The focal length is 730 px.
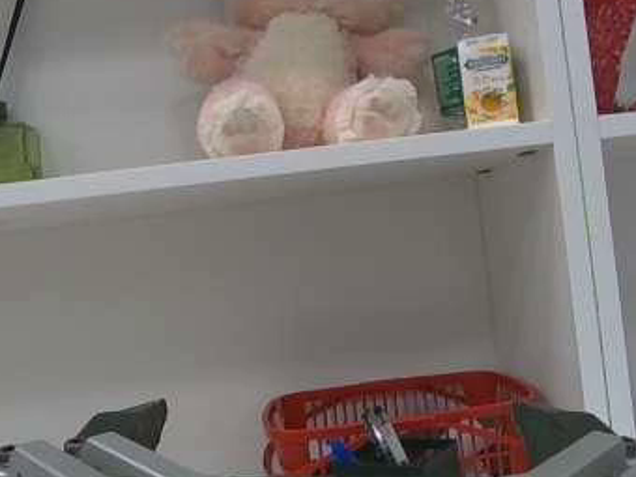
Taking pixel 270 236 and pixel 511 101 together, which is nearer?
pixel 511 101

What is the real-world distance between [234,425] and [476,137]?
42.0 centimetres

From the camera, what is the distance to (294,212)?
801mm

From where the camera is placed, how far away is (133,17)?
79.9 cm

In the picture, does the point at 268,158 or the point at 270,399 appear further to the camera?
the point at 270,399

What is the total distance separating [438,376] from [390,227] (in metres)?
0.171

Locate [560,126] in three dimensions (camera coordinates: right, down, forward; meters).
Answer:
(0.189, -0.087, 0.574)

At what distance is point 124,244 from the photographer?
31.19 inches

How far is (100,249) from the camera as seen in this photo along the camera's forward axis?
0.791 meters

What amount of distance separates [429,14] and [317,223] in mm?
257

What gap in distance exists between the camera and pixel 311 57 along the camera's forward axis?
2.249ft

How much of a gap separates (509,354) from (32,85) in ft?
1.924

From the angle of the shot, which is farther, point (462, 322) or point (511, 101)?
point (462, 322)

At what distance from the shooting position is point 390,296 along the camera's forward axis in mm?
805

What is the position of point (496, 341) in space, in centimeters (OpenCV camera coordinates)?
(19.5, 11.3, 80.1)

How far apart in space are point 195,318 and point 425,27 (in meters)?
0.400

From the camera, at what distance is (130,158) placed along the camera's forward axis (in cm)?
79.6

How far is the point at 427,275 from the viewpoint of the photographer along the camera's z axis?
31.80 inches

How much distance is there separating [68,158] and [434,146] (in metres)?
0.431

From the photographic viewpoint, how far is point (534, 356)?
0.681 m

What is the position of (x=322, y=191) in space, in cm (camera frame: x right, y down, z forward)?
(0.5, -4.8, 75.2)
